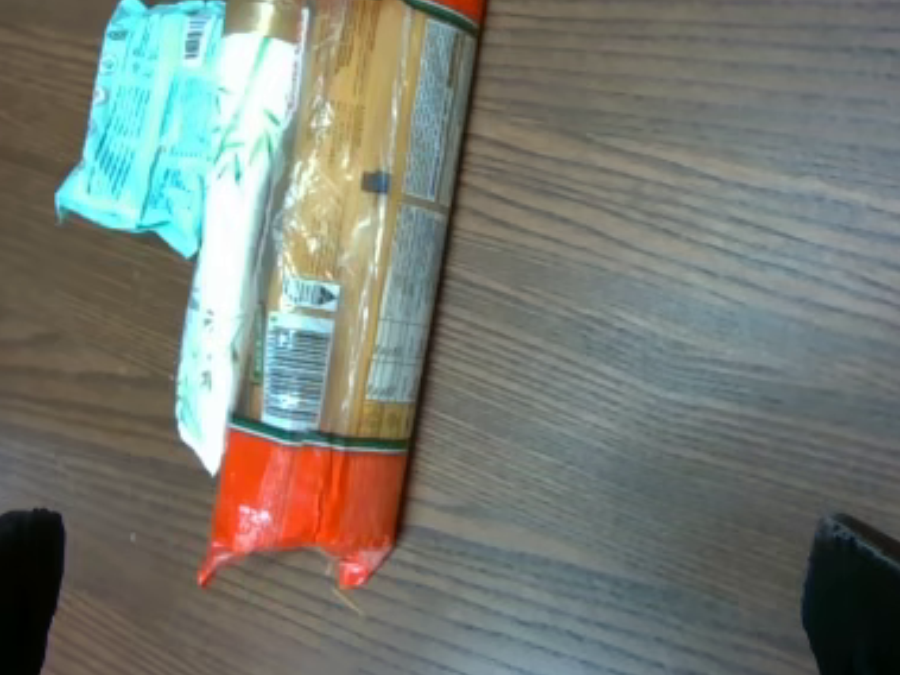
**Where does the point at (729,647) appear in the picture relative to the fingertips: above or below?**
Below

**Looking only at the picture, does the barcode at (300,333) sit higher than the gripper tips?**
Yes

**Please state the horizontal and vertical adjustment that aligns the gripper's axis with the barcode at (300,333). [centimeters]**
Left 5.1cm, then down 7.7cm

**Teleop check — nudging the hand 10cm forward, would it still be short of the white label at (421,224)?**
Yes

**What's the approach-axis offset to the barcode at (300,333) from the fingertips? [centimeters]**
Roughly 19.4cm

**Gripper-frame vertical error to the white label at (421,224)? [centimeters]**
Down 4.5cm

